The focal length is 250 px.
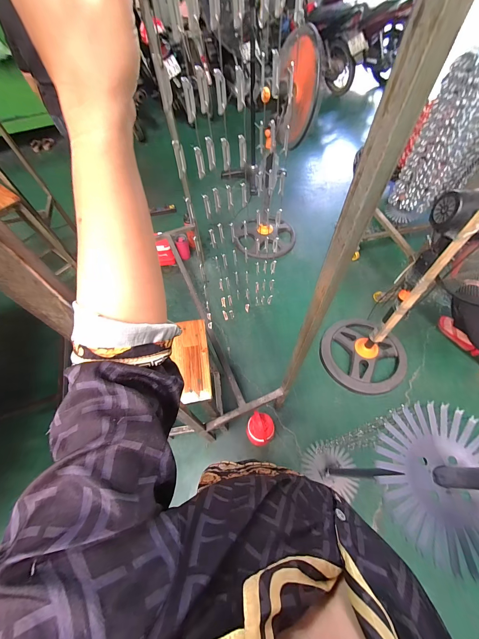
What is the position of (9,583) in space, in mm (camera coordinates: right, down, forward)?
(-117, 135, 128)

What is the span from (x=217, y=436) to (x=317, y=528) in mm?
1104

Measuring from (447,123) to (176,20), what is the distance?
1651 mm

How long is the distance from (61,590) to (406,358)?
69.02 inches

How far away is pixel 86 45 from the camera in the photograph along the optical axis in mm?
140

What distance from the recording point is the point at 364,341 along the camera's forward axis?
1.43 metres

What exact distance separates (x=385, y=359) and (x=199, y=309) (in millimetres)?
1095

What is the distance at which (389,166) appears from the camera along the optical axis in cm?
27.1

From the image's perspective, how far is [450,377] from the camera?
1.46 m

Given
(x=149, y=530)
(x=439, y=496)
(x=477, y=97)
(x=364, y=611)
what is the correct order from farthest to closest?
(x=477, y=97), (x=439, y=496), (x=364, y=611), (x=149, y=530)

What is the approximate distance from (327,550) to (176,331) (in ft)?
0.85

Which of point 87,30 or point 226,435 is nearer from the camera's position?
point 87,30

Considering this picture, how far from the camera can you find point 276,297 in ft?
5.89

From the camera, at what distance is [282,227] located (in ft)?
6.98

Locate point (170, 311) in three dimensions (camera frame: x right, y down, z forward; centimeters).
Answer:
(-48.2, -5.7, 174.8)

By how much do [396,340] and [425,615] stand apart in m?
1.53

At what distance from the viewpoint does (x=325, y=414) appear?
1.33 m

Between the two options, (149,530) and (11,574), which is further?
(149,530)

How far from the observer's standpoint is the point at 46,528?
0.16 metres

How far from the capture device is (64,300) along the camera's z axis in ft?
0.75

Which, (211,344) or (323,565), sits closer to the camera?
(323,565)

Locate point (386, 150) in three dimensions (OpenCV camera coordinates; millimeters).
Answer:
(148, -169, 252)

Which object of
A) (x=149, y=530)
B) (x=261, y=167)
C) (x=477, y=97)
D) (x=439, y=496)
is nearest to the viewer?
(x=149, y=530)
